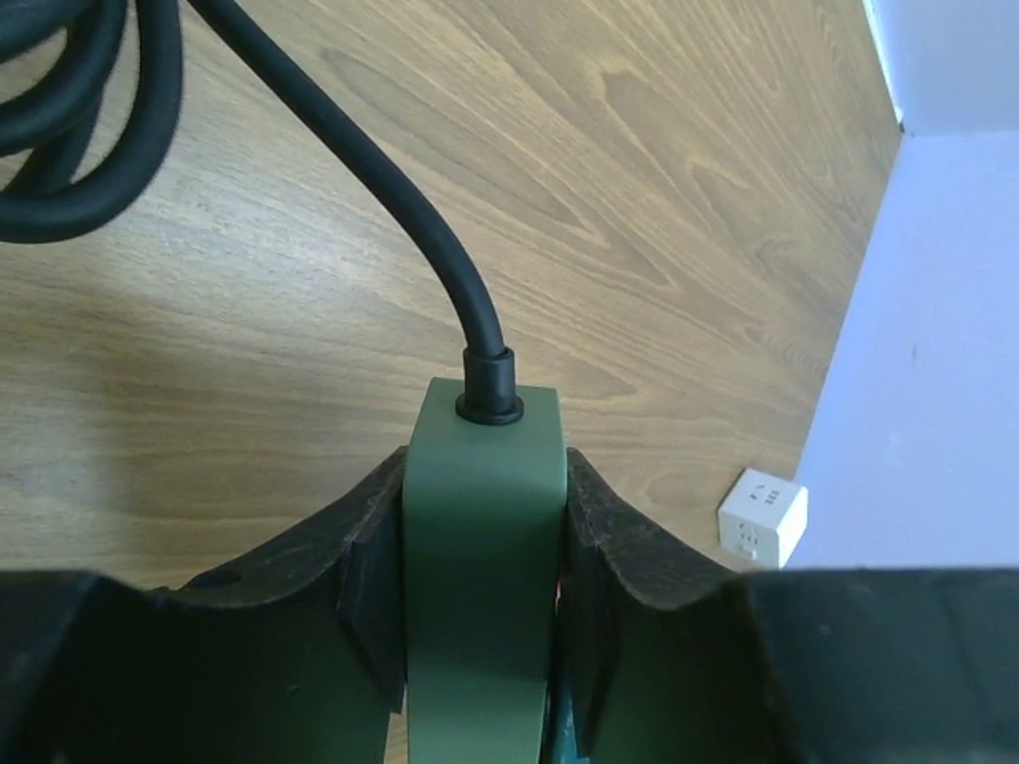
open gripper how much for the white adapter? Use inches. Number only.
2.9
